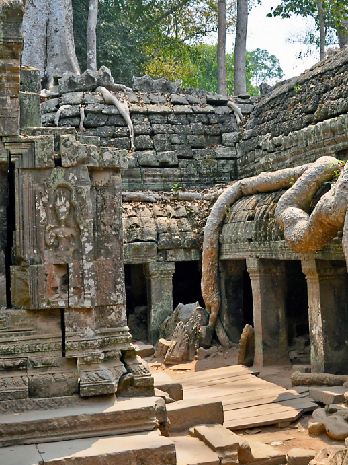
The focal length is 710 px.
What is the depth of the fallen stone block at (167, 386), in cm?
588.3
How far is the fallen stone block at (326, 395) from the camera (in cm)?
671.5
